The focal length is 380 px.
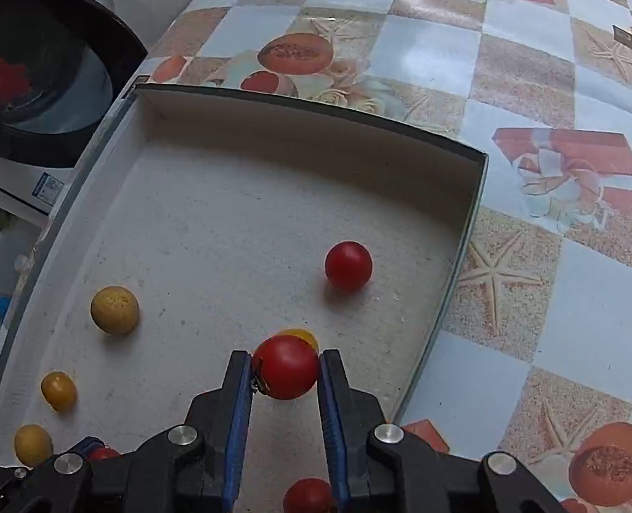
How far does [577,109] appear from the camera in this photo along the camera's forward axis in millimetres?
173

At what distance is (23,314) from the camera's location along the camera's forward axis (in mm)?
177

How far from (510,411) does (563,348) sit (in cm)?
3.7

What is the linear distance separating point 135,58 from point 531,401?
591mm

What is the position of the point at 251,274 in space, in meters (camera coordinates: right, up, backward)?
(-0.031, -0.009, -0.181)

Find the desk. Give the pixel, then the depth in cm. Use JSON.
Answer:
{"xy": [570, 279], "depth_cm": 15.0}

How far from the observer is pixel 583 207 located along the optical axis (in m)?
0.158

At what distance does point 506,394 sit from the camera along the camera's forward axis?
14.3cm

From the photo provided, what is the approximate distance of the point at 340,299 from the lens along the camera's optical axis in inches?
6.65

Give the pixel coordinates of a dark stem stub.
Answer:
[256,376]

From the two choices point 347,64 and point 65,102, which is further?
point 65,102

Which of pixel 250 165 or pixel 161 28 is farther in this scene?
pixel 161 28

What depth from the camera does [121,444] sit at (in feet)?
0.545

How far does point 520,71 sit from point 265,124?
0.160 meters

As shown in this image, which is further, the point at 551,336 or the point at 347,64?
the point at 347,64

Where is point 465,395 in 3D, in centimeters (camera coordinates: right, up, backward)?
(6.6, -5.9, -14.7)

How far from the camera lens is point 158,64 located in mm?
261

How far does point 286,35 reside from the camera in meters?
0.237

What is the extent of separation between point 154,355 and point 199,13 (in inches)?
11.28
